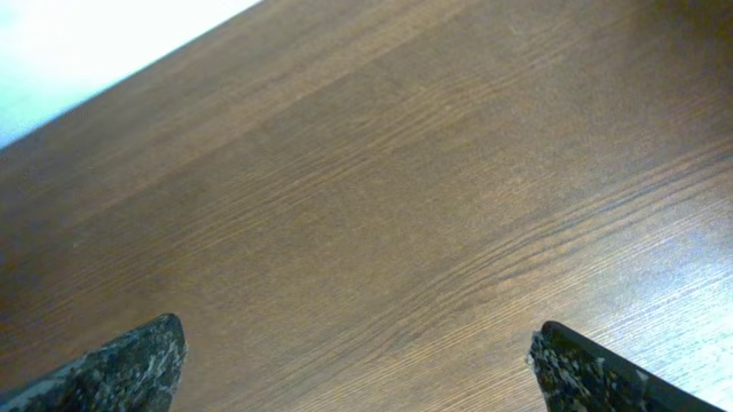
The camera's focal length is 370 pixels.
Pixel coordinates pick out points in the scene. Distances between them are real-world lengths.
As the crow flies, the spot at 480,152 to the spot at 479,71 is 8.9cm.
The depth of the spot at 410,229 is 36.4cm.
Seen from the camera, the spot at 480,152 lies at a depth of 36.8cm.
